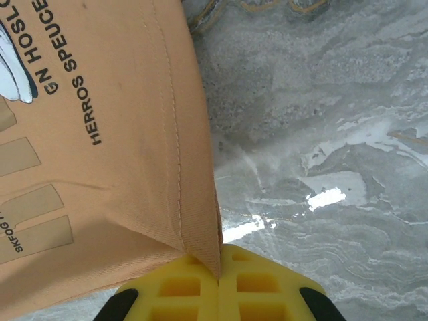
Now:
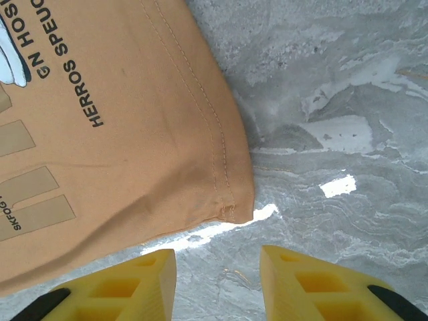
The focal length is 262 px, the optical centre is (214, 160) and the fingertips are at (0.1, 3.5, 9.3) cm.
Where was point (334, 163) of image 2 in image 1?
[330, 213]
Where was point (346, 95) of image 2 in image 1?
[343, 153]
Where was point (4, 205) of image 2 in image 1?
[6, 226]
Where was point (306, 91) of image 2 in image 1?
[306, 149]
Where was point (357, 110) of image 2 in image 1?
[352, 166]
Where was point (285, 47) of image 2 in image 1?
[287, 108]
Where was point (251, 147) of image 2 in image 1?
[253, 197]
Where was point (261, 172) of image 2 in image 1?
[261, 221]
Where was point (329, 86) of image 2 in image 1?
[327, 144]
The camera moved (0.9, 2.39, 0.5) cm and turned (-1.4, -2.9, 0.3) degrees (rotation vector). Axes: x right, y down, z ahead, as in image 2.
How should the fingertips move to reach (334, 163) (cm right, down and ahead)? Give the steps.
Same point in image 1: (330, 213)
Lens distortion: small
Corrected for the turn = (330, 213) rotated by (1.4, 2.9, -0.3) degrees = (346, 207)
Disparity in y = 207 - 163 = 44 px
Pixels from centre = 207 - 160 = 47 px
Depth = (focal length * move down - pixels from centre * move ahead) / disparity = (262 * 2.39 - 47 * 0.5) / 44 = (626.18 - 23.5) / 44 = 602.68 / 44 = 13.7 cm
Right of the camera = (x - centre x) * depth / focal length = (334 - 214) * 13.7 / 262 = 6.3 cm
Down from the camera = (y - centre y) * depth / focal length = (163 - 160) * 13.7 / 262 = 0.2 cm
Offset = (right, down, depth) - fingertips = (6.3, 0.2, 13.7) - (0.1, 3.5, 9.3) = (6.2, -3.3, 4.4) cm
If I closed now, would that point be between the fingertips? no
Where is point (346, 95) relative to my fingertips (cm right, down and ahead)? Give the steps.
Same point in image 1: (343, 153)
Lens distortion: small
Corrected for the turn = (343, 153) rotated by (1.4, 2.9, -0.3) degrees = (360, 146)
Disparity in y = 146 - 95 = 51 px
Pixels from centre = 146 - 160 = -14 px
Depth = (focal length * move down - pixels from centre * move ahead) / disparity = (262 * 2.39 - (-14) * 0.5) / 51 = (626.18 - (-7)) / 51 = 633.18 / 51 = 12.4 cm
Right of the camera = (x - centre x) * depth / focal length = (346 - 214) * 12.4 / 262 = 6.2 cm
Down from the camera = (y - centre y) * depth / focal length = (95 - 160) * 12.4 / 262 = -3.1 cm
Offset = (right, down, depth) - fingertips = (6.2, -3.1, 12.4) - (0.1, 3.5, 9.3) = (6.1, -6.6, 3.1) cm
If I closed now, would that point be between the fingertips? no
